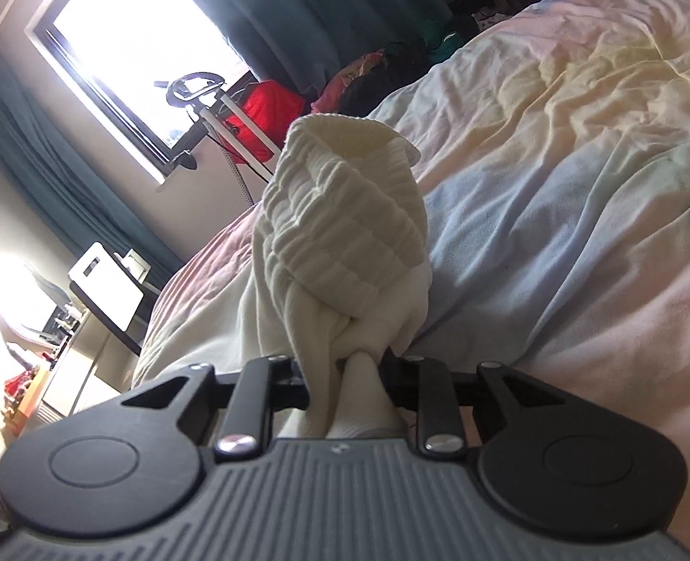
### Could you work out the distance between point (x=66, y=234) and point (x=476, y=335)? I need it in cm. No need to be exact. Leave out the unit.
233

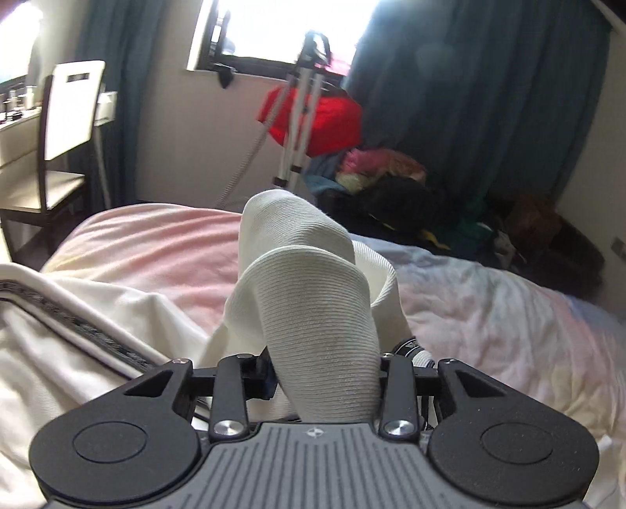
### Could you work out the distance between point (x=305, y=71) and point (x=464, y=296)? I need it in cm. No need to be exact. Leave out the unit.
76

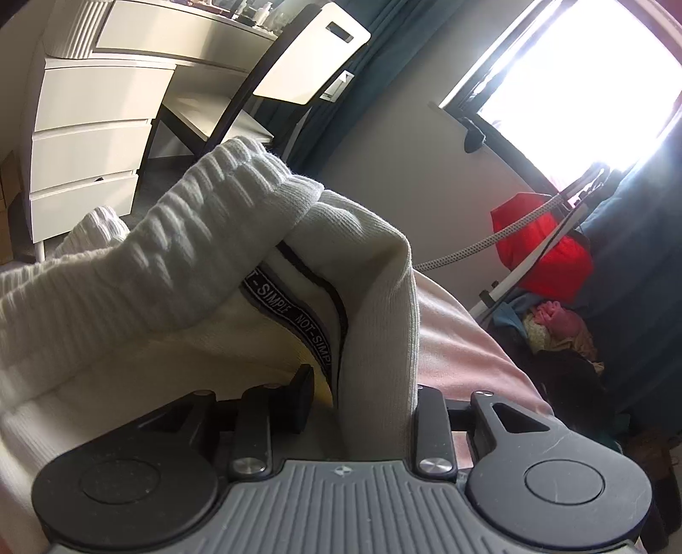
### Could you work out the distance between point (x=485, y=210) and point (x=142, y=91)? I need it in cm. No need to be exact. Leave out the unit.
131

